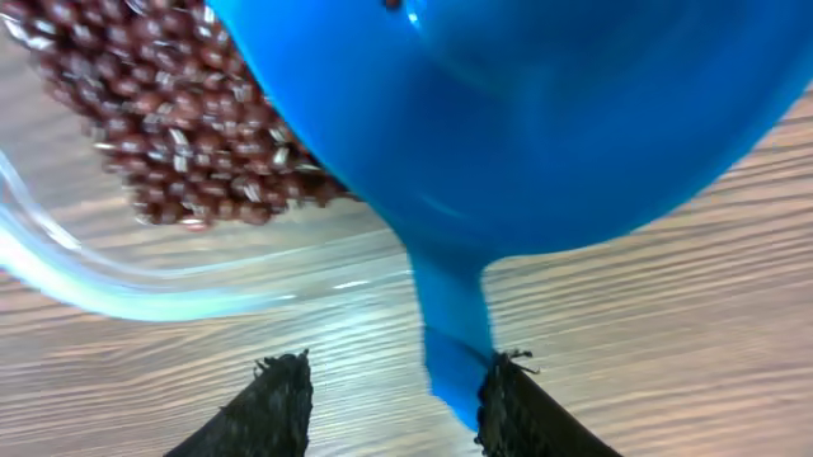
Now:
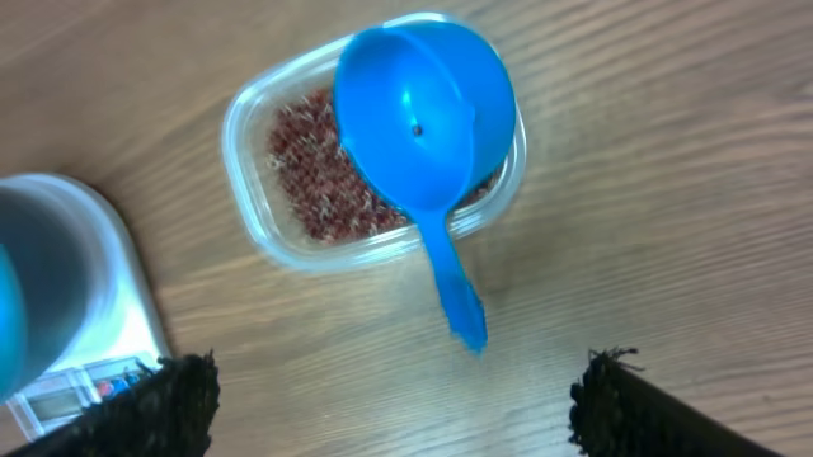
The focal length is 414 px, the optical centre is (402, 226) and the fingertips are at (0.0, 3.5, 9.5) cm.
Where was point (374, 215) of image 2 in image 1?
[290, 180]
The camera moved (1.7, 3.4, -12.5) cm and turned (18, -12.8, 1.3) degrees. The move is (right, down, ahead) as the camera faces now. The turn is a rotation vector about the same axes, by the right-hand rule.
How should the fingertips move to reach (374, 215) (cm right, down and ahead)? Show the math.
Match in image 1: (290, 180)
Lens distortion: small
Corrected for the turn = (290, 180) rotated by (-18, 12.8, -1.3) degrees = (385, 313)
Disparity in y = 313 - 215 = 98 px
Pixels from centre = 313 - 226 = 87 px
Depth = (focal length × move down - pixels from centre × move ahead) / disparity = (414 × 3.4 - 87 × (-12.5)) / 98 = (1407.6 - (-1087.5)) / 98 = 2495.1 / 98 = 25.5 cm
Right of the camera = (x - centre x) × depth / focal length = (374 - 402) × 25.5 / 414 = -1.7 cm
Down from the camera = (y - centre y) × depth / focal length = (215 - 226) × 25.5 / 414 = -0.7 cm
From the fingertips = (right, down, depth) - fingertips = (-1.7, -0.7, 25.5) - (0.0, 3.5, 9.5) = (-1.7, -4.2, 16.0) cm
Would the fingertips close on that exact spot? no
